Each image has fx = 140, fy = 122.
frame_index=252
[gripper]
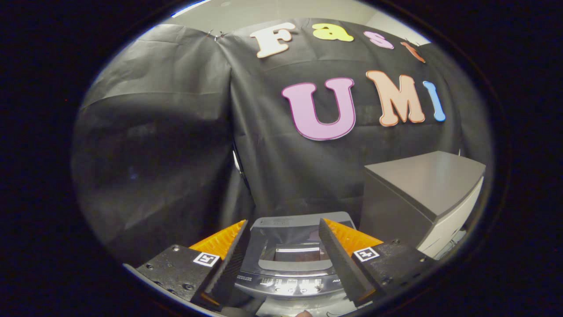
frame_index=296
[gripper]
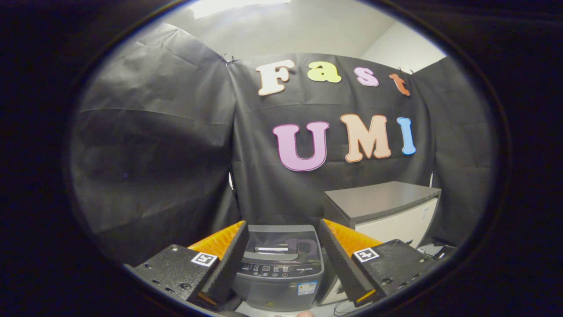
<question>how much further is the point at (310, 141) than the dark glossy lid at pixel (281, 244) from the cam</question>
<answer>227 mm.</answer>
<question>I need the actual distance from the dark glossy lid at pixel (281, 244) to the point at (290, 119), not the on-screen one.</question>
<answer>636 mm.</answer>
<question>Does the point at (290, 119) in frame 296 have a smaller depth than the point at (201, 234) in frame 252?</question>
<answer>No.</answer>
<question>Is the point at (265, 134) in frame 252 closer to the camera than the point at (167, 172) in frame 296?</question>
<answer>No.</answer>
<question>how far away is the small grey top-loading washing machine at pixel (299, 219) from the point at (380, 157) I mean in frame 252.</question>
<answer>404 mm.</answer>
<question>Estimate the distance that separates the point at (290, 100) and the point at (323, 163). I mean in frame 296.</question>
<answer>402 mm.</answer>
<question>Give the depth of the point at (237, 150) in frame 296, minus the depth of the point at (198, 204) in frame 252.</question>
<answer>323 mm.</answer>
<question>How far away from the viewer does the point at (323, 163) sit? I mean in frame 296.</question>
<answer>682 mm.</answer>
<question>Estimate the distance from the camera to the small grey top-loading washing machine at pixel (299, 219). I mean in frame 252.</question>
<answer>434 mm.</answer>
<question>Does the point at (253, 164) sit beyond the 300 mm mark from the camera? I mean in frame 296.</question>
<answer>Yes.</answer>
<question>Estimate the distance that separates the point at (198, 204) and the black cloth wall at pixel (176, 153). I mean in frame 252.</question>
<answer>176 mm.</answer>
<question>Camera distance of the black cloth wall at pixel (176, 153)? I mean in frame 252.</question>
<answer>299 mm.</answer>
